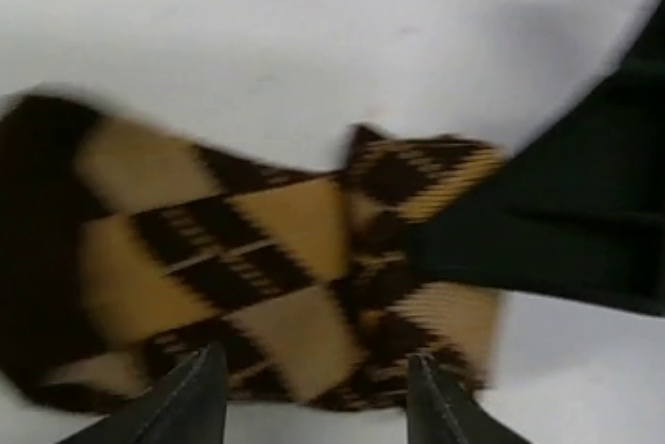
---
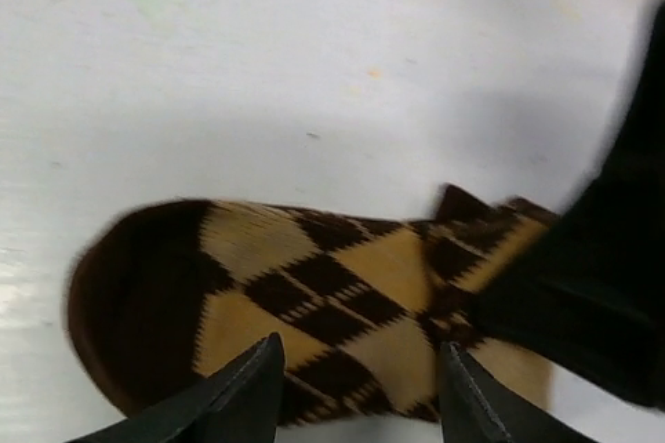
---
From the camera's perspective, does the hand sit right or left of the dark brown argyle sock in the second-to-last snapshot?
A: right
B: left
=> A
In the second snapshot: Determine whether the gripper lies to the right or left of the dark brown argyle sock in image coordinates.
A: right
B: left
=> A
